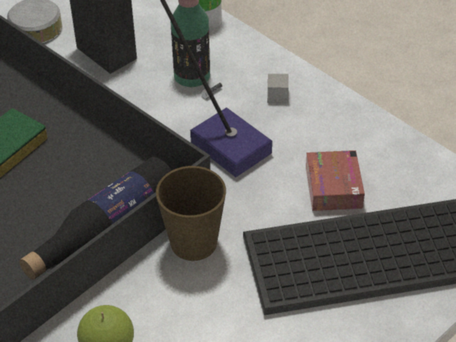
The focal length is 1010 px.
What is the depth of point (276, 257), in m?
1.289
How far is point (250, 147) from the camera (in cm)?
141.1
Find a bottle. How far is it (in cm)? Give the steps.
Position in the image: (96, 216)
Opposite edges: (22, 268), (165, 163)
Span in pixels = sqrt((165 - 22)**2 + (268 - 163)**2) = 177 px
Actual span ~ 23.5 cm
Distance from the camera = focal length * actual span / span in pixels = 1010 * 23.5 / 177 = 134.1 cm
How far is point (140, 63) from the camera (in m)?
1.586
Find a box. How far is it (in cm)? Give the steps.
Position in the image: (334, 180)
Opposite edges: (308, 181), (361, 179)
Span in pixels = sqrt((361 - 308)**2 + (181 - 179)**2) = 53 px
Actual span ~ 7.2 cm
Distance from the camera = focal length * actual span / span in pixels = 1010 * 7.2 / 53 = 137.2 cm
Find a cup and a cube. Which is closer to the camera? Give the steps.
Cup: pixel (189, 200), depth ~ 132.0 cm
Cube: pixel (278, 88), depth ~ 149.8 cm
Comparison: 132.0 < 149.8
Answer: cup
